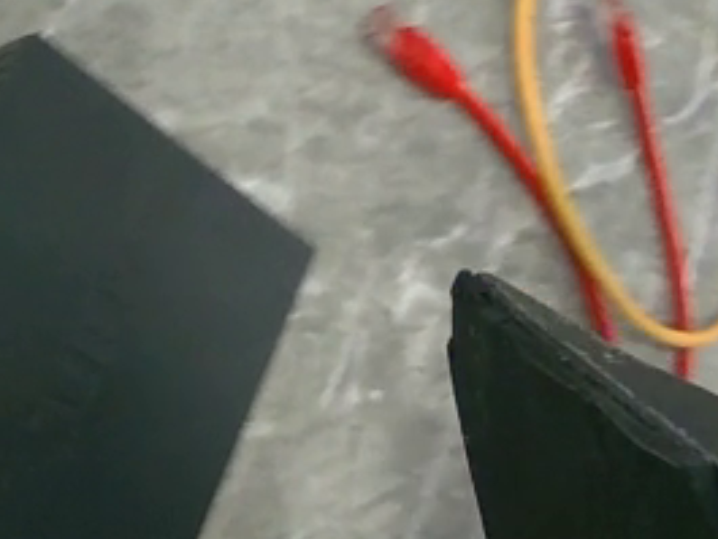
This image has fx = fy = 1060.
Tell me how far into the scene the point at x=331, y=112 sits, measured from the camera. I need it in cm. 33 cm.
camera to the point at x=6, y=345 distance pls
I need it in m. 0.23 m.
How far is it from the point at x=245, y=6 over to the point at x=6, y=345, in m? 0.13 m.
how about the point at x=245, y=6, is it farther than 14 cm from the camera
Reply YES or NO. YES.
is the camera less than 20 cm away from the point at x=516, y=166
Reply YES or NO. NO.
